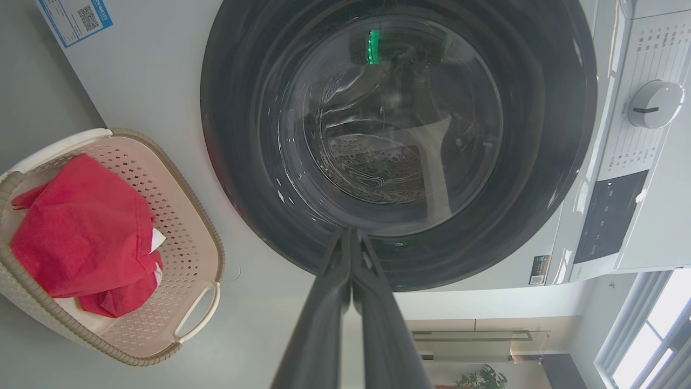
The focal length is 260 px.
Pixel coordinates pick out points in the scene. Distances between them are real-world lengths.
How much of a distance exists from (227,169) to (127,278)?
189 mm

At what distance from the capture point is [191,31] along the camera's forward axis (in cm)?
29.2

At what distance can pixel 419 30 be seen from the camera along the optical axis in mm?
288

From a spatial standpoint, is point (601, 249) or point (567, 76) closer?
point (567, 76)

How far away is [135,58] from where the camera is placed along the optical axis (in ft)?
1.008

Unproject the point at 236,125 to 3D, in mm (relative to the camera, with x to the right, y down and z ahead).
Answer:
(-136, -105, 321)

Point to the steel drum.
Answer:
[378,168]

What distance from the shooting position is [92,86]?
0.325 metres

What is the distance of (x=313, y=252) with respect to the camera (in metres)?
0.403

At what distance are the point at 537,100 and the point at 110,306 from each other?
0.566 m

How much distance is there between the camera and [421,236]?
39.4 cm

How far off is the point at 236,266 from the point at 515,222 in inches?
17.19

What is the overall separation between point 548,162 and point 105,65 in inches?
20.94

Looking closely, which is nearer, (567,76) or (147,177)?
(567,76)

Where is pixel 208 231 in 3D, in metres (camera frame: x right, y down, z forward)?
(-0.222, 0.034, 0.420)

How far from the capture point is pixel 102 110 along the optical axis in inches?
13.31

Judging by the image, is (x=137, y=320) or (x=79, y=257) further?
(x=137, y=320)

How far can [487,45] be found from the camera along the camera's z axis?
0.870 feet
